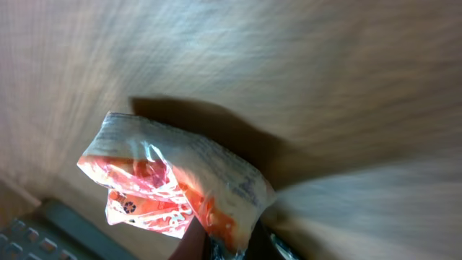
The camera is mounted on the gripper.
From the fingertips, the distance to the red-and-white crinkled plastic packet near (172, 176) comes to 3.2 centimeters.
